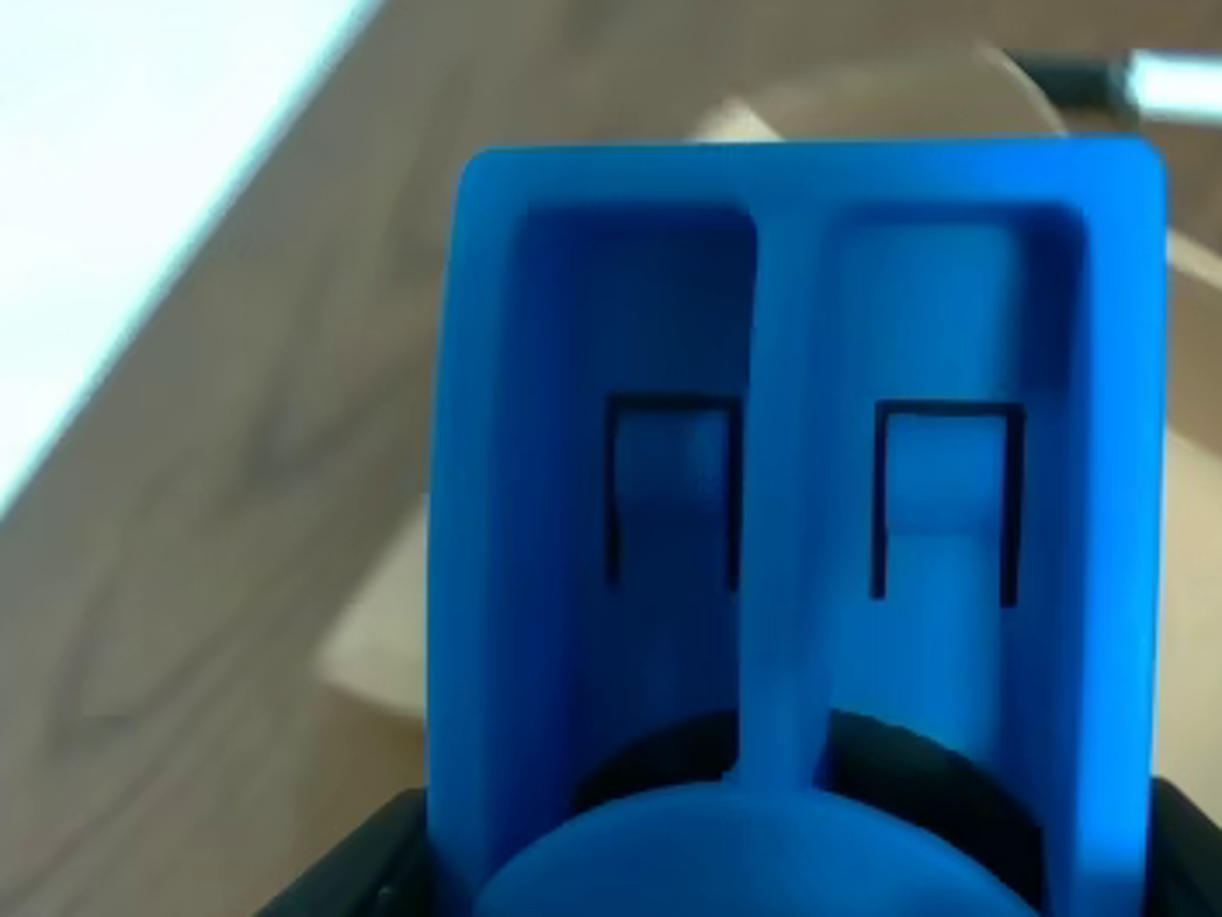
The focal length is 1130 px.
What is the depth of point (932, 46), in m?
0.342
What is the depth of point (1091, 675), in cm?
7.4
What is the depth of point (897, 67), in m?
0.340
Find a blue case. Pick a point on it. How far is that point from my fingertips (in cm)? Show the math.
Where the fingertips would meet: at (747, 853), depth ≈ 9.5 cm
Blue case: at (800, 422), depth ≈ 7.8 cm
Forward = object depth - fingertip depth = 7.8 - 9.5 = -1.7 cm
Right of the fingertips ≈ 0.4 cm
Down from the fingertips ≈ -3.6 cm
Total distance = sqrt(forward^2 + right^2 + down^2) = sqrt((-1.7)^2 + 0.4^2 + (-3.6)^2) = 4.0 cm
